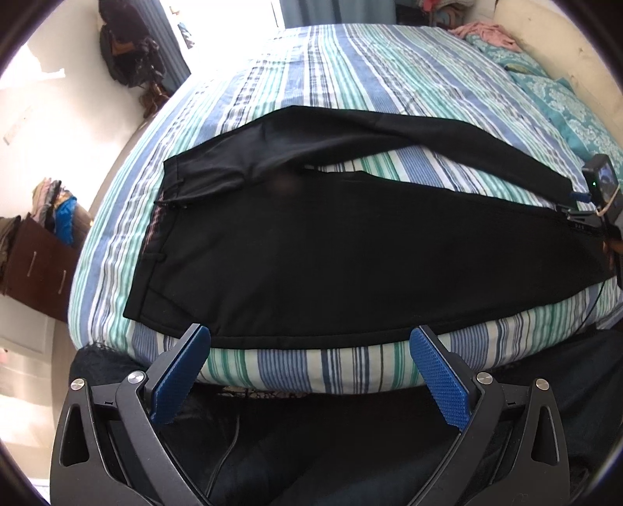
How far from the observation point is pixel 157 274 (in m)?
0.29

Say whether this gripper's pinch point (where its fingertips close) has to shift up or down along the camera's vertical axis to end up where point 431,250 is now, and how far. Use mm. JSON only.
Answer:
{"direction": "up", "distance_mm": 43}

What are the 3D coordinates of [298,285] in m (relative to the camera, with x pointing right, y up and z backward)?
(-0.011, -0.029, -0.252)

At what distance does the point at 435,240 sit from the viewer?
0.829 feet

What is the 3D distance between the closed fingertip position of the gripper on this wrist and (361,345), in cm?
11.4

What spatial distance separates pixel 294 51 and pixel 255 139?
26.40 inches

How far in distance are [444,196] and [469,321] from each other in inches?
6.47

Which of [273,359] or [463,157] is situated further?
[463,157]

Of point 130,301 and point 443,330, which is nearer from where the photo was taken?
point 443,330

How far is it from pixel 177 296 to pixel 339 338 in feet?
0.66

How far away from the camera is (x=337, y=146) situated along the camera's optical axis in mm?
334

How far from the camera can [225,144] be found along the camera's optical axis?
40.0 cm

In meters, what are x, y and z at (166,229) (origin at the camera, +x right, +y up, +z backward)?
(-0.223, 0.044, -0.329)

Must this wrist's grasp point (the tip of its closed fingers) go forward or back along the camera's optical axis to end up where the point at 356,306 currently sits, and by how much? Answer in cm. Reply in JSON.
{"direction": "forward", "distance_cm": 10.4}

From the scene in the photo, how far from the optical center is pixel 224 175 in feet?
1.12

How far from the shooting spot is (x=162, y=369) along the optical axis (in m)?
0.07

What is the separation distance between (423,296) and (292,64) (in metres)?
0.80

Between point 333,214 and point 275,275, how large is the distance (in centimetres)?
10.0

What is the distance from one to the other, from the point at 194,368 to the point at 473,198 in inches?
14.11

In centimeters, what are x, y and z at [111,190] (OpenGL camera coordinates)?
(-50.0, 17.1, -43.8)

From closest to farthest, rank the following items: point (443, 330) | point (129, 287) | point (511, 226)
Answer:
point (443, 330) → point (511, 226) → point (129, 287)

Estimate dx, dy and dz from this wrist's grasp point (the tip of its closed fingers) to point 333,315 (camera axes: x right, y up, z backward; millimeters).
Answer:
(25, -23, -103)

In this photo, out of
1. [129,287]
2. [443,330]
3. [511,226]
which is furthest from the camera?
[129,287]

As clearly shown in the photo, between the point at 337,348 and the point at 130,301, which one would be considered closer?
the point at 337,348

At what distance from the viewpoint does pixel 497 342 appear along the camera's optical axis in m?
0.20

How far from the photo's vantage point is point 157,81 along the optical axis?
4.655 feet

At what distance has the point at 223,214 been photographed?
1.027ft
